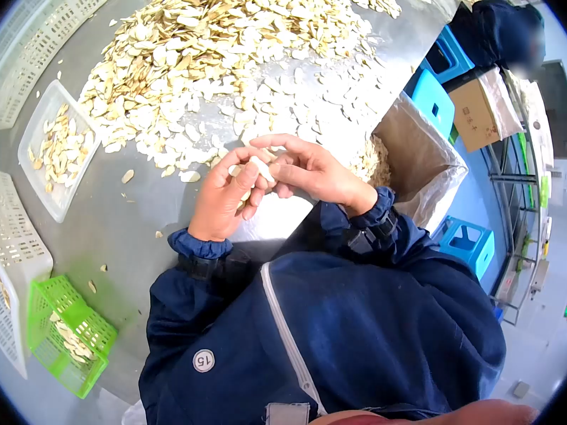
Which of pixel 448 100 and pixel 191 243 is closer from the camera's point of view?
pixel 191 243

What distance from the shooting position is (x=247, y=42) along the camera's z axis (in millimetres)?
280

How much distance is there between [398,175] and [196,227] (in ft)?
2.855

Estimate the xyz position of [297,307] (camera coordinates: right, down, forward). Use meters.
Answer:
(0.014, 0.094, 0.200)

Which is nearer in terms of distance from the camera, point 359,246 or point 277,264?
point 277,264

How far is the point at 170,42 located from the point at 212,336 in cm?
43.0

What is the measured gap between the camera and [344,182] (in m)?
0.275

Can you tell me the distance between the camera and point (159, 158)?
30.4 centimetres

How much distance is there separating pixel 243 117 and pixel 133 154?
19.9 centimetres

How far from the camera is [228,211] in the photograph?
27.0cm

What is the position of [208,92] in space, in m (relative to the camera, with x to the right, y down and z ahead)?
(-0.125, -0.198, 0.307)

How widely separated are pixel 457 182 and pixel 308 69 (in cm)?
55.2

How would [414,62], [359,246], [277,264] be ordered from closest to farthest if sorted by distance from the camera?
[277,264] → [359,246] → [414,62]

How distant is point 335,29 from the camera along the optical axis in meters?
0.328

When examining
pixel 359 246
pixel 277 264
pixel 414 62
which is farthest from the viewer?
pixel 414 62

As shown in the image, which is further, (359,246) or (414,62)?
(414,62)

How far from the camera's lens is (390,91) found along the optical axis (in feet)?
1.252

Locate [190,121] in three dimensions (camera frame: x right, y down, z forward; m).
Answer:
(-0.152, -0.148, 0.311)

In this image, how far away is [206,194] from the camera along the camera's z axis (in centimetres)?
26.6

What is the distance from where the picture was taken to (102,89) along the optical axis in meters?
0.227

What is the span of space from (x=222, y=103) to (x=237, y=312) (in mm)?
313

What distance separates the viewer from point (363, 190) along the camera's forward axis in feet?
0.943

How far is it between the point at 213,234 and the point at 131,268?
0.646 feet
